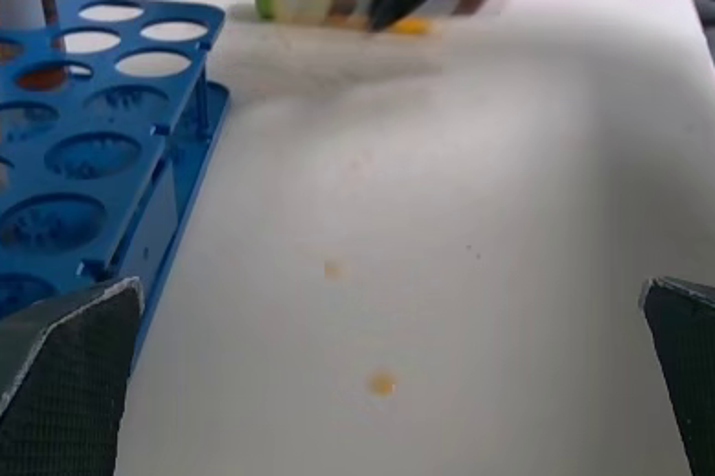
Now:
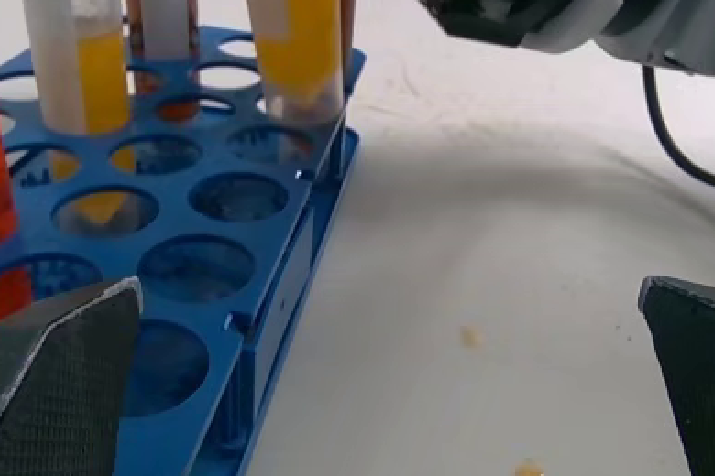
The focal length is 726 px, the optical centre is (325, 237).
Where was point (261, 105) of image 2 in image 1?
[119, 66]
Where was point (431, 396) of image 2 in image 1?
[294, 322]
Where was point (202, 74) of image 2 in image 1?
[65, 40]
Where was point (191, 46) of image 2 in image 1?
[47, 14]
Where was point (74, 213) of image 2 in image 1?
out of view
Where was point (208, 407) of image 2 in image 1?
hidden
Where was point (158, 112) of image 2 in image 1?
[18, 81]
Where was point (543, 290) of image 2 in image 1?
[401, 218]
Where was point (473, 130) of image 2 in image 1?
[341, 76]
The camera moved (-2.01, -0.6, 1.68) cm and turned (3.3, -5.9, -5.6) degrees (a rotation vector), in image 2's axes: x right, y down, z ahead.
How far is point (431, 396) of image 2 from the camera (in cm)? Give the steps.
Match in image 1: (294, 322)
Lens distortion: small
Corrected for the turn = (294, 322) rotated by (-3.3, 5.9, 5.6) degrees = (359, 365)
Shift in x = 359 − 431 = -72 px
Pixels from centre = 359 − 325 = 34 px
Depth = (focal length × move right − pixels from centre × move ahead) ÷ shift = (726 × (-2.01) − 34 × 1.68) ÷ (-72) = (-1459.26 − 57.12) ÷ (-72) = -1516.38 ÷ (-72) = 21.1 cm
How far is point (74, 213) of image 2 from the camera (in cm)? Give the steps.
Match in image 1: out of view, so can't triangulate
Depth by eye ≈ 20.2 cm
